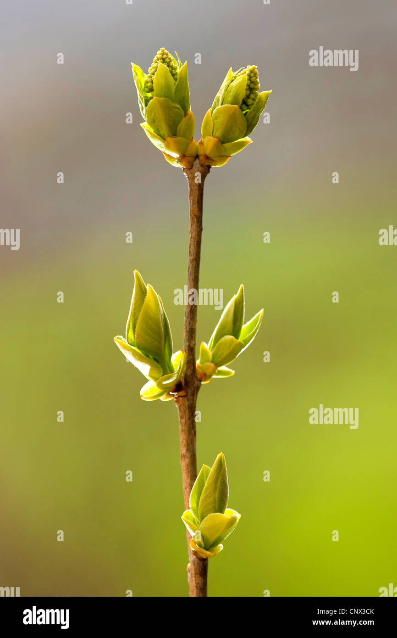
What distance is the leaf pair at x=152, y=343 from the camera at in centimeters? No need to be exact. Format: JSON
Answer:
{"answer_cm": 16}
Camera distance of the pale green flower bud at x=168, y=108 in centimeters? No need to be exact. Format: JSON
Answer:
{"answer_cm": 16}
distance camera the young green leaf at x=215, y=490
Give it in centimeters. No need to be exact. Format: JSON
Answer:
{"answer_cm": 16}
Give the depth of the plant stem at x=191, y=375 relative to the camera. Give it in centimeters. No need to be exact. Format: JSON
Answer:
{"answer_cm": 17}
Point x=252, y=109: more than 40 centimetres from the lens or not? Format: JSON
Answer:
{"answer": false}
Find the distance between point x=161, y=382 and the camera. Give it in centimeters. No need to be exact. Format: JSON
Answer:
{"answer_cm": 16}
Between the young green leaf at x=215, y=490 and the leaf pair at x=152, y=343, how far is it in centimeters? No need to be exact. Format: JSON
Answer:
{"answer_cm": 3}
